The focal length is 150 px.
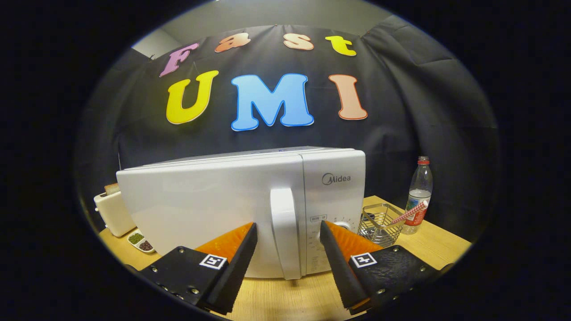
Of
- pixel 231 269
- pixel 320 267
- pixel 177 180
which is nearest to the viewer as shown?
pixel 231 269

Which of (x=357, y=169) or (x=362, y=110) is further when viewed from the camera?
(x=362, y=110)

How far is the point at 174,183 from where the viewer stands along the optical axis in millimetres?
119

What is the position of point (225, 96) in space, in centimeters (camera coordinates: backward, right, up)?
(-52.9, -28.3, 35.4)

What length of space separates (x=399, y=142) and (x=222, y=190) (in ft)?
2.50

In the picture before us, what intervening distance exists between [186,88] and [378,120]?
0.98m

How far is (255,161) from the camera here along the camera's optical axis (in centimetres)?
12.7

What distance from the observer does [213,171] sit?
121 mm

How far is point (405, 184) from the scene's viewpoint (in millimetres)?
577

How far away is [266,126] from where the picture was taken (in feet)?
1.85

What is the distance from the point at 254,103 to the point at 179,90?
449 mm

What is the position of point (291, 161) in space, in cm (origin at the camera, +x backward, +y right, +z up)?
(-12.9, 0.2, 0.5)

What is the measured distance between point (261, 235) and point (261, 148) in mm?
470

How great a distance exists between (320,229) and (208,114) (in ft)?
2.10

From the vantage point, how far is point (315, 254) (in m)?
0.15

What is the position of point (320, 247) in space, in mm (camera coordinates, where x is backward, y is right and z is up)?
(-151, 38, -114)

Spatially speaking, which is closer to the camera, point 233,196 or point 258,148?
point 233,196

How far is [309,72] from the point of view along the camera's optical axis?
56.4 cm

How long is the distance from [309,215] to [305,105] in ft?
1.84

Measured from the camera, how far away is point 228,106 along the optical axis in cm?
53.6

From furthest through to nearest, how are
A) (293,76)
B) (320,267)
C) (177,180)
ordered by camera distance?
(293,76)
(320,267)
(177,180)

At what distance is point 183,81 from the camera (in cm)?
48.4
